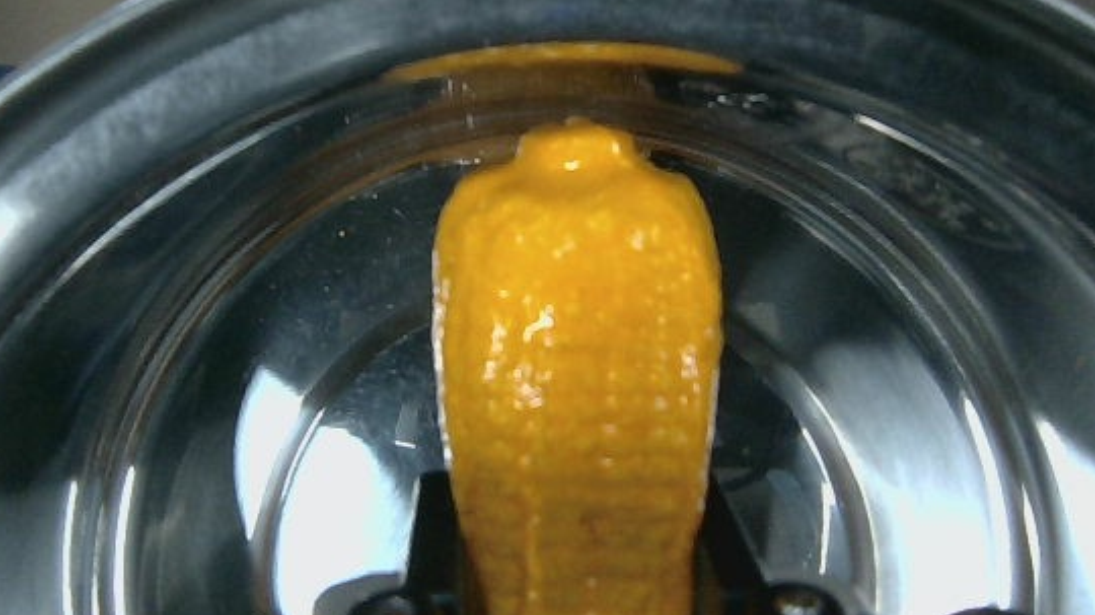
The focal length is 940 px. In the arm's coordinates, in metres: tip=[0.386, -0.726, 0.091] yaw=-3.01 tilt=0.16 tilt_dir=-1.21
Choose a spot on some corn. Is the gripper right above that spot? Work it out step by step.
Corn: pixel (578, 394)
Where the gripper would land: (568, 535)
Offset right in the image ~ 0.002 m
Offset up in the image ~ 0.028 m
Image right, in the arm's axes = (cos(yaw), sin(yaw)) = (cos(-3.01), sin(-3.01)) = (-0.991, -0.131)
Image up, in the arm's axes = (-sin(yaw), cos(yaw)) = (0.131, -0.991)
Move = offset right * image right + offset up * image up = 0.002 * (-0.991, -0.131) + 0.028 * (0.131, -0.991) = (0.002, -0.028) m
New position = tip + move = (0.386, -0.726) + (0.002, -0.028) = (0.388, -0.754) m
Distance to move = sqrt(0.002**2 + (-0.028)**2) = 0.028 m
Lined up (within 0.02 m)? 0.028 >= 0.02, so no
